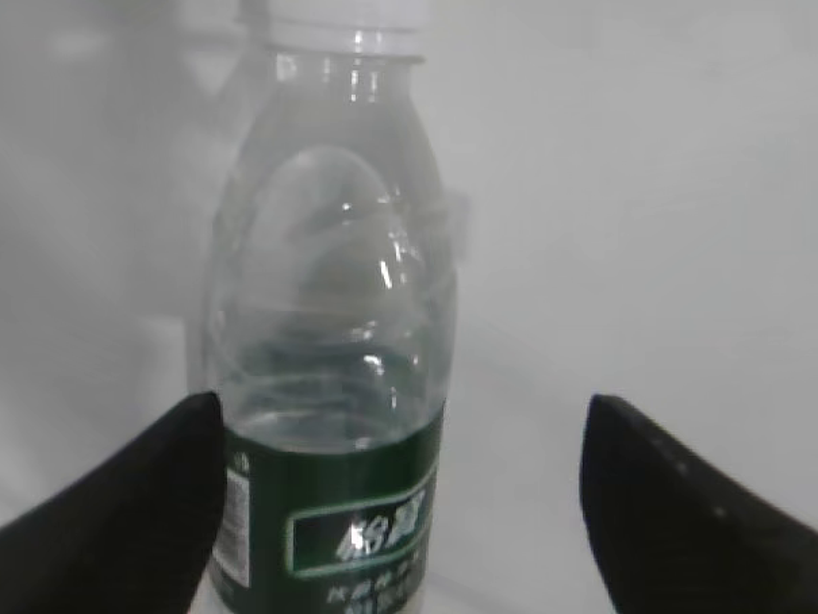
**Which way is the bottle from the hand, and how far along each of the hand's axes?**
1.8 centimeters to the left, then 0.6 centimeters up, then 7.1 centimeters forward

